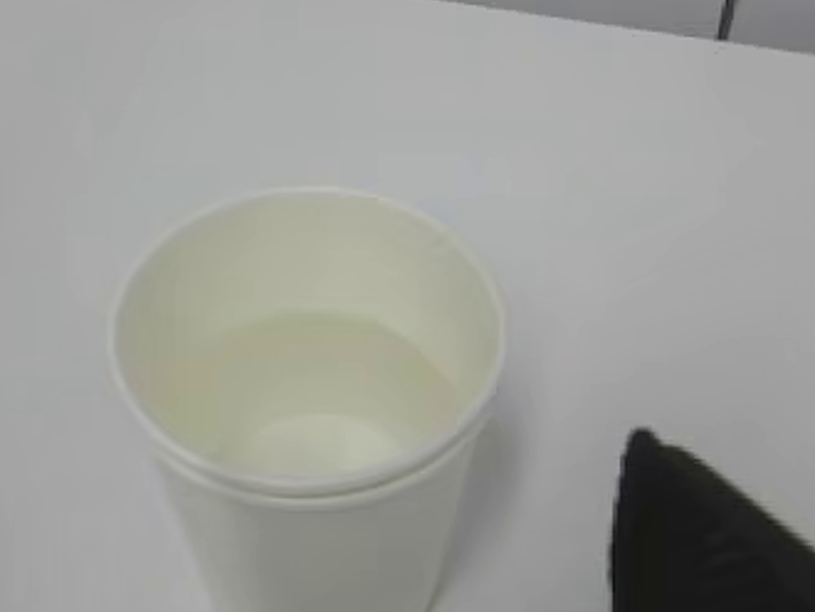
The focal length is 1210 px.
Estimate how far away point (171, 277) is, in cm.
24.6
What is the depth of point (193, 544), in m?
0.25
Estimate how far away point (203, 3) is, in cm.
45.8
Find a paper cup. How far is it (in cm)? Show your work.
Pixel: (307, 339)
Edge pixels: (247, 197), (425, 610)
Apparent span = √((425 - 247)² + (610 - 197)²) = 450 px
Physical span ≈ 10.0 cm
Distance from the camera = focal length · physical span / apparent span = 1210 · 10.0 / 450 = 26.9 cm
